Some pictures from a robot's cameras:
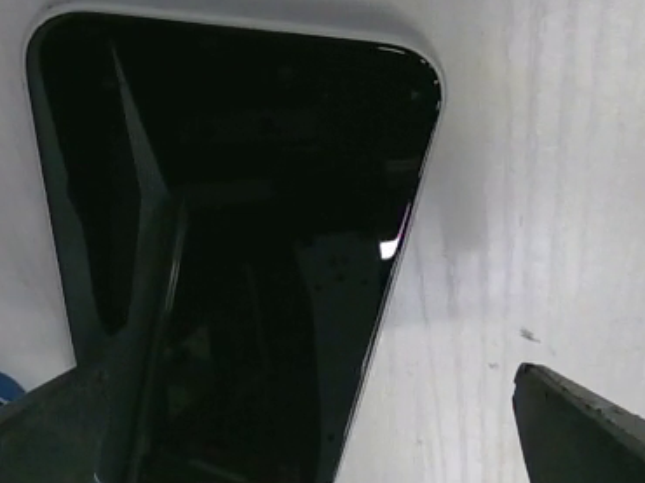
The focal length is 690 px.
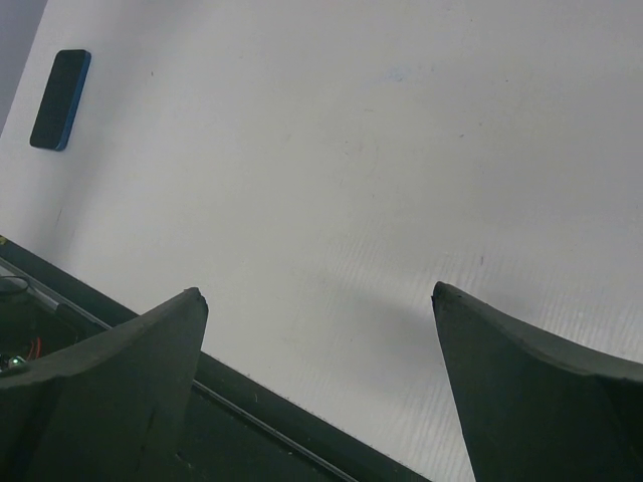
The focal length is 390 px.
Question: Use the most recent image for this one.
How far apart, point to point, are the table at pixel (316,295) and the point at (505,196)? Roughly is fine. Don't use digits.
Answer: one hundred seventy-two millimetres

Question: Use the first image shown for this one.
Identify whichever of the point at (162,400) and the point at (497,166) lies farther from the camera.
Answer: the point at (162,400)

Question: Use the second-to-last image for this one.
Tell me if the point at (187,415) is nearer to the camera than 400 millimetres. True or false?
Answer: true

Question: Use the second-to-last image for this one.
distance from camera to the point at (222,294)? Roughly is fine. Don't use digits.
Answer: one hundred forty-nine millimetres

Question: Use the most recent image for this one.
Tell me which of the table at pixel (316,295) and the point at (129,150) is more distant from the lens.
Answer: the point at (129,150)

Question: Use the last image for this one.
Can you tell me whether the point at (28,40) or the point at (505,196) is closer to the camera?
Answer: the point at (505,196)

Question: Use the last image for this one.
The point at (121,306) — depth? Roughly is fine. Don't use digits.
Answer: four hundred forty-six millimetres

